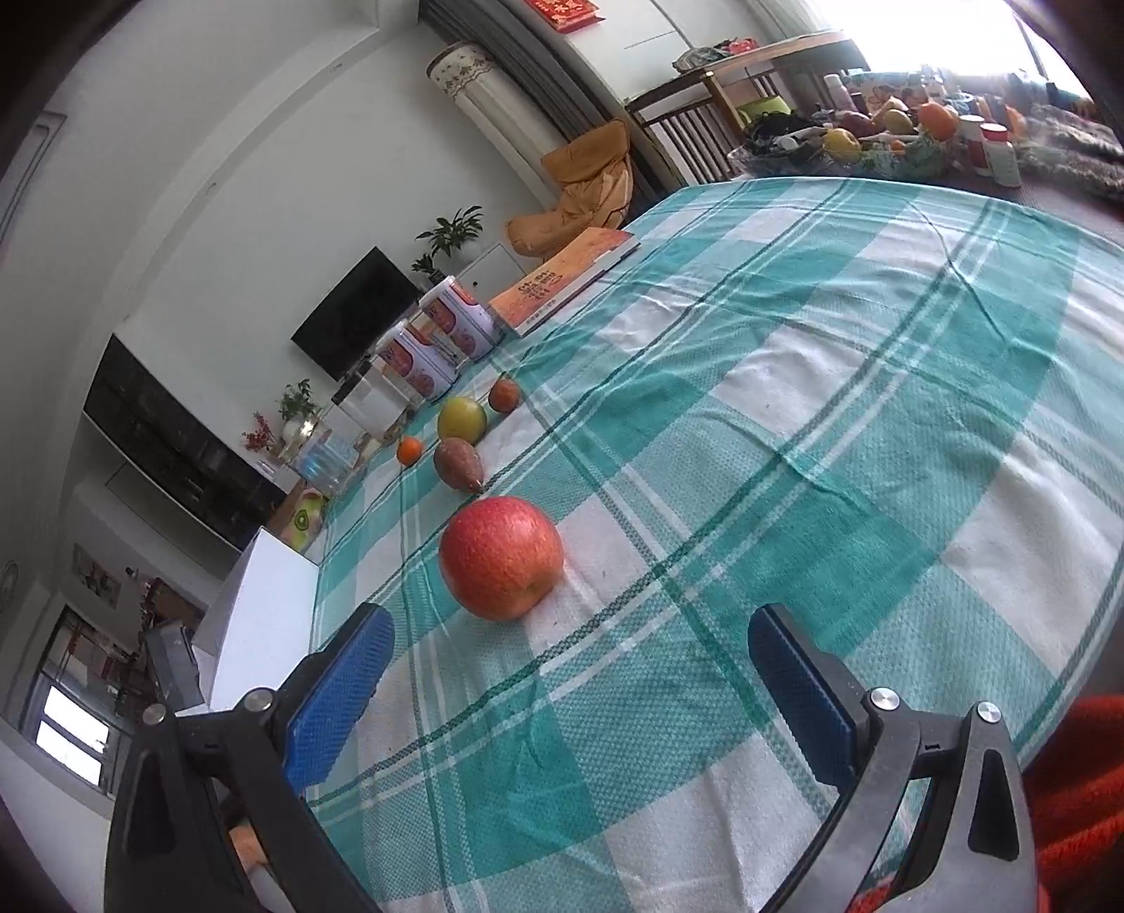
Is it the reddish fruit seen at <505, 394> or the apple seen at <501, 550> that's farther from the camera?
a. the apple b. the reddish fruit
b.
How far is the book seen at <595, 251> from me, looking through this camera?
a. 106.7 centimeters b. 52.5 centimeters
b.
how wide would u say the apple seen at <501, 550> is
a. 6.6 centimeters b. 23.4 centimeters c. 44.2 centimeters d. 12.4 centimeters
a.
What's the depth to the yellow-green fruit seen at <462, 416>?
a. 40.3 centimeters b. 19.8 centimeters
a.
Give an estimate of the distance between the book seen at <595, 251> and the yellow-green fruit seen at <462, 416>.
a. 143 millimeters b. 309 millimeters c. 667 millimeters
b.
